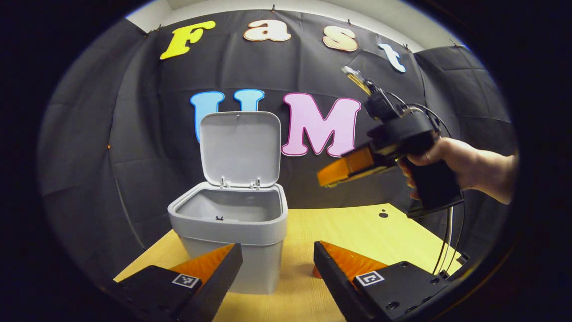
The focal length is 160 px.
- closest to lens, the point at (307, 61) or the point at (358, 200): the point at (307, 61)
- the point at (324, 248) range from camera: 0.12 metres
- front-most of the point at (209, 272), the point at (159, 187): the point at (209, 272)
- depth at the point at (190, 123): 0.60 metres
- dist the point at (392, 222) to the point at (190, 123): 1.08 metres
